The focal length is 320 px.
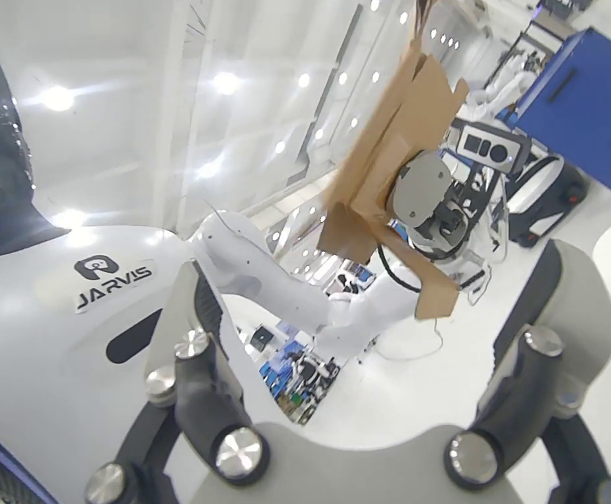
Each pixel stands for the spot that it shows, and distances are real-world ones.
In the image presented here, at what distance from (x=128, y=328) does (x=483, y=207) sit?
1.228ft

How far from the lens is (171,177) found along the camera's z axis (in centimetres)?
537.0

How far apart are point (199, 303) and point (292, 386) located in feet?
15.753

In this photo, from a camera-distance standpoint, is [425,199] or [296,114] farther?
[296,114]

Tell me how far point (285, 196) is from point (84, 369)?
6794mm

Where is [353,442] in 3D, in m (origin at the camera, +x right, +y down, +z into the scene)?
(0.498, 1.875, 3.098)

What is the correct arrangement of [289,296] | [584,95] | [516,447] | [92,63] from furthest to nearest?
[92,63] → [584,95] → [289,296] → [516,447]

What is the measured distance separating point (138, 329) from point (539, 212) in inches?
104.78

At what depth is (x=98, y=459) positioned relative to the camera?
10.89 inches

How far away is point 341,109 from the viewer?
252.74 inches

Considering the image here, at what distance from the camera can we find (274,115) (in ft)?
18.678

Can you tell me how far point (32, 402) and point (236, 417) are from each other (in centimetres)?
27.9

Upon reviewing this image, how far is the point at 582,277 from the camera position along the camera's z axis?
7.4 centimetres

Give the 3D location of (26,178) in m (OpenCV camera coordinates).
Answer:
(-0.334, -0.088, 0.401)

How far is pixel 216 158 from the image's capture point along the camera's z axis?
5569 mm

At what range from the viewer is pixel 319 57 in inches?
216.73

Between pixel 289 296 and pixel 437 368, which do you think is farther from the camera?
pixel 437 368

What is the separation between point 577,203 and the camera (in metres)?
1.945

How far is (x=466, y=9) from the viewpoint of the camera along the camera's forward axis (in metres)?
5.183

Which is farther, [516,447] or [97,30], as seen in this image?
[97,30]

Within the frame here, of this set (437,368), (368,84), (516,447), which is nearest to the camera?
(516,447)

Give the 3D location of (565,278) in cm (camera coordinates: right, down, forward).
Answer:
(7.0, 0.7, 7.5)

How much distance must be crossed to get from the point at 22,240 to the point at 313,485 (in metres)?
0.419
